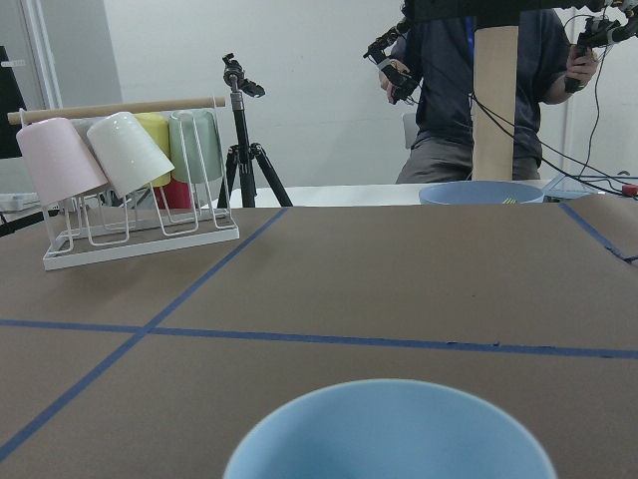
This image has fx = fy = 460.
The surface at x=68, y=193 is 8.6 cm above the table.
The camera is 17.2 cm above the table.
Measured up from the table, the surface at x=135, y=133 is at 14.2 cm.
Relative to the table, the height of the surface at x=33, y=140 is 14.4 cm.
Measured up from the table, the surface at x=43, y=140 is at 14.3 cm.
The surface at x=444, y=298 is 0.0 cm above the table.
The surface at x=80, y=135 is 14.4 cm above the table.
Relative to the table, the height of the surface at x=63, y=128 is 15.4 cm.
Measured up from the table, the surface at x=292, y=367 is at 0.0 cm.
